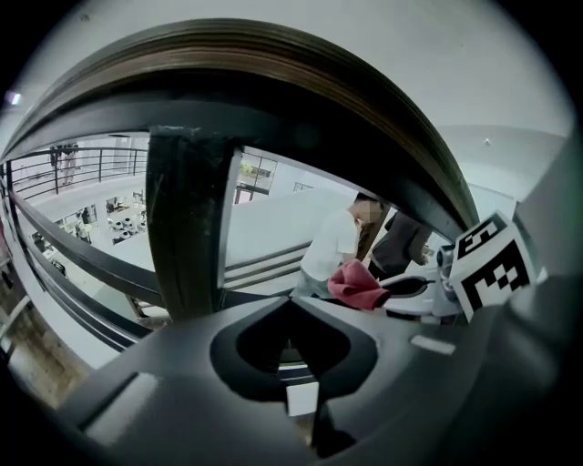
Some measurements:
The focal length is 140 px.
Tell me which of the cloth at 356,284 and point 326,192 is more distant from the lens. point 326,192
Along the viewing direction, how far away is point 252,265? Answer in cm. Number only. 167.1
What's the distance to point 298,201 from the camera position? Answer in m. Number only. 1.489
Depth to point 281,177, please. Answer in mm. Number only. 6476
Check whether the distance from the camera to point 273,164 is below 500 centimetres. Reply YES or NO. NO
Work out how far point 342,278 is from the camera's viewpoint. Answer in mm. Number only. 172
